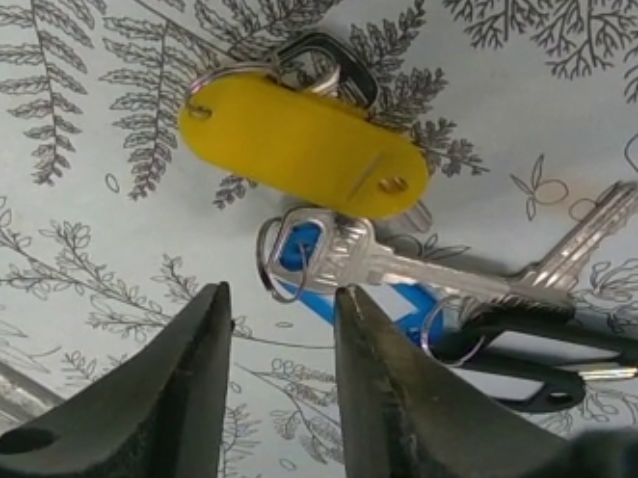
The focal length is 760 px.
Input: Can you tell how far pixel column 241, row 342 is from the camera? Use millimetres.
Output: 194 mm.
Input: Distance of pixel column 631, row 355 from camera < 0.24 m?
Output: Yes.
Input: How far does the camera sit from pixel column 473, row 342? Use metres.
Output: 0.180 m.
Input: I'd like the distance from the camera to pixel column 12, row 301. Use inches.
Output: 7.3 in.
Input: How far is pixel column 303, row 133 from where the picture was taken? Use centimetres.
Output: 13.5 cm.
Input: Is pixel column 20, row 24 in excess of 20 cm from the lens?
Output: No.
